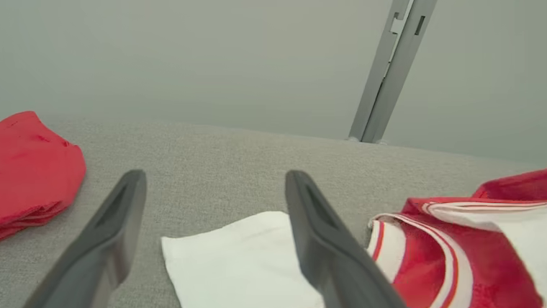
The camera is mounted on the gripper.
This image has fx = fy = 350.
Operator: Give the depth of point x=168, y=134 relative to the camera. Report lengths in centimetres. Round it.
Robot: 41
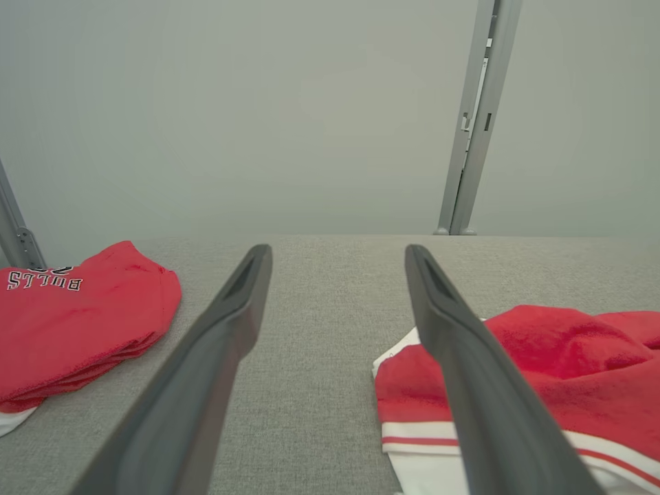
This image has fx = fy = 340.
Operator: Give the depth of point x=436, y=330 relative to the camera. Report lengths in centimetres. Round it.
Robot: 8
